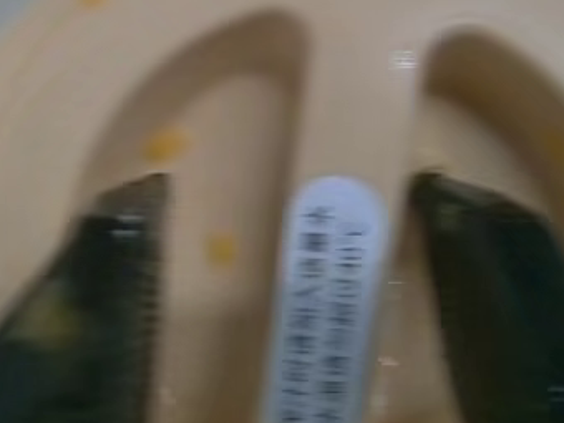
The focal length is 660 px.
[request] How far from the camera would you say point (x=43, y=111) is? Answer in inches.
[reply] 4 inches.
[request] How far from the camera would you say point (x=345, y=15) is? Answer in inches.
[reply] 4 inches.
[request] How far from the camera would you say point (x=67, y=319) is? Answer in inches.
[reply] 3 inches.
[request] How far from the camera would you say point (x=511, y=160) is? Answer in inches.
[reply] 4 inches.
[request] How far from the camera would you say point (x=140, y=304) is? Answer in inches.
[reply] 3 inches.
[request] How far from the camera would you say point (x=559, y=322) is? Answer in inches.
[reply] 3 inches.
